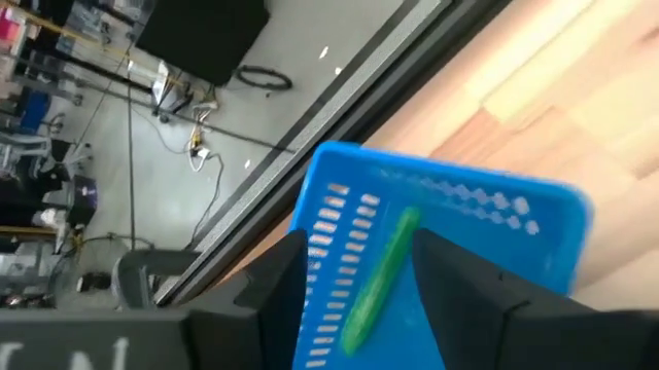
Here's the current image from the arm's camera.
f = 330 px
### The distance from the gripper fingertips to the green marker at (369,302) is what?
~3.1 inches

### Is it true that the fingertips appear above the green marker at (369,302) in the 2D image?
yes

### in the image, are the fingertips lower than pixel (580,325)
no

